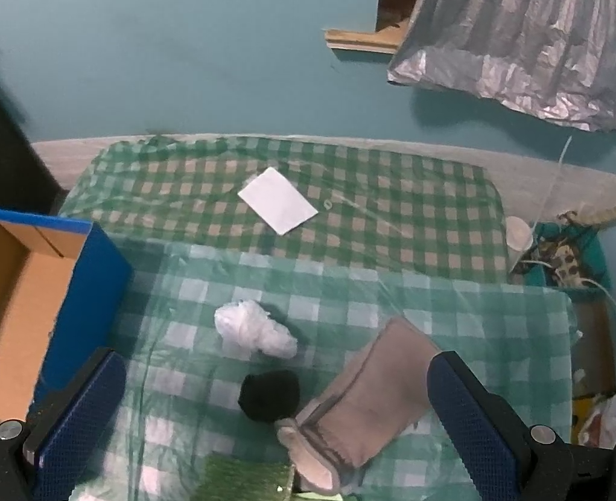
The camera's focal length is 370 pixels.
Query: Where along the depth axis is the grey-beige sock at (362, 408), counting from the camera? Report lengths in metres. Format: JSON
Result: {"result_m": 0.328}
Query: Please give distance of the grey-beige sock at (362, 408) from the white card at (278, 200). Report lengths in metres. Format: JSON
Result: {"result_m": 0.670}
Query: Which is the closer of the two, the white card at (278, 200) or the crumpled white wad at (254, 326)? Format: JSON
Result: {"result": "crumpled white wad"}
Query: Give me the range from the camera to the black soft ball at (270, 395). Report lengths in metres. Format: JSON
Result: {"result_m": 0.343}
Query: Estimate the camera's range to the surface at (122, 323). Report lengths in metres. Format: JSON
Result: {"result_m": 0.425}
